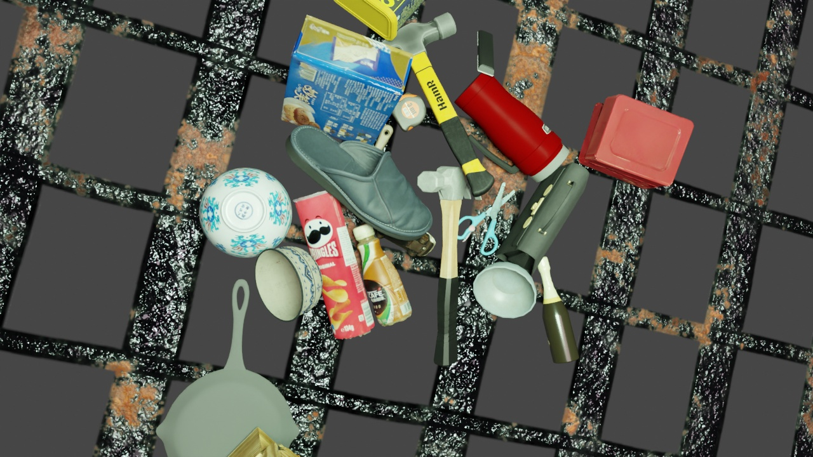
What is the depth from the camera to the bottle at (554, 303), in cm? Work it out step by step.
Edge pixels: (542, 258), (566, 362)
True size parallel to the image plane: about 18.9 cm
Size in the image = sqrt((566 - 542)^2 + (362 - 258)^2) = 107 px
Focal length: about 580 px
Distance from the camera = focal length * true size / size in the image = 580 * 18.9 / 107 = 102.4 cm
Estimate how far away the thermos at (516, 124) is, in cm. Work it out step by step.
Edge pixels: (469, 85), (554, 168)
True size parallel to the image plane: about 20.3 cm
Size in the image = sqrt((554 - 469)^2 + (168 - 85)^2) = 119 px
Distance from the camera = focal length * true size / size in the image = 580 * 20.3 / 119 = 98.9 cm
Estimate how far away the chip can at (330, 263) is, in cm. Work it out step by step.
Edge pixels: (314, 193), (357, 336)
True size parallel to the image plane: about 23.9 cm
Size in the image = sqrt((357 - 314)^2 + (336 - 193)^2) = 149 px
Distance from the camera = focal length * true size / size in the image = 580 * 23.9 / 149 = 93.0 cm
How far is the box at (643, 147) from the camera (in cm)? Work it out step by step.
Edge pixels: (588, 125), (681, 160)
True size parallel to the image plane: about 17.6 cm
Size in the image = sqrt((681 - 588)^2 + (160 - 125)^2) = 99 px
Distance from the camera = focal length * true size / size in the image = 580 * 17.6 / 99 = 103.1 cm
